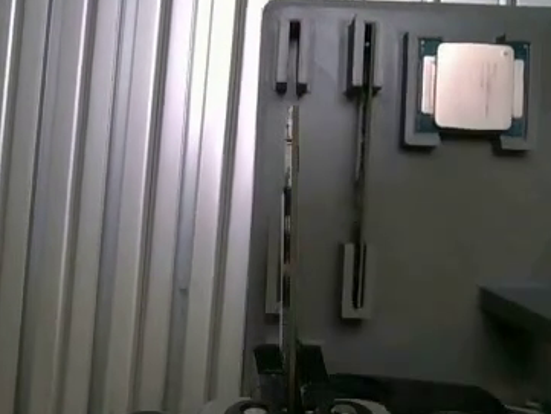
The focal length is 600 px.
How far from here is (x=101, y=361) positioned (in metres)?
0.314

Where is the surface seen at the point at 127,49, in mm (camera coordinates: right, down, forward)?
(-80, -85, 316)

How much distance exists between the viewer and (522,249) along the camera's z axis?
30.9cm

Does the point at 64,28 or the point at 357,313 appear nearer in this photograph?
the point at 357,313

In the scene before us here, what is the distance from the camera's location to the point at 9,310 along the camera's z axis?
311 mm

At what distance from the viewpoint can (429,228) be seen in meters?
0.308

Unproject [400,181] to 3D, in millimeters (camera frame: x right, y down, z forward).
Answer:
(63, -13, 308)

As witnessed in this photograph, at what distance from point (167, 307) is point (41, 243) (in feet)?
0.247

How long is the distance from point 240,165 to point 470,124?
0.116 meters

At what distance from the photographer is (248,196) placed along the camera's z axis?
12.39 inches

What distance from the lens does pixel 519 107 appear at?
297mm

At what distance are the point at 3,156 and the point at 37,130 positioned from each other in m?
0.023

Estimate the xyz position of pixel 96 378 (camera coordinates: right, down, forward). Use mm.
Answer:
(-95, 90, 315)

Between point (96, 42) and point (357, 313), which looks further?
point (96, 42)

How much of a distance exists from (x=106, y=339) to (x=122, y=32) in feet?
0.539

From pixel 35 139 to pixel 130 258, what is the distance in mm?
82

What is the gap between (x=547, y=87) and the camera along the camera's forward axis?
309mm

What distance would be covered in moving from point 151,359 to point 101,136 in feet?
0.396

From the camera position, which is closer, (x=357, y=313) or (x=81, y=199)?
(x=357, y=313)

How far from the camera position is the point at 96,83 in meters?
0.313

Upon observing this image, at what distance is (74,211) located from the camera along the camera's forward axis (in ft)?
1.029
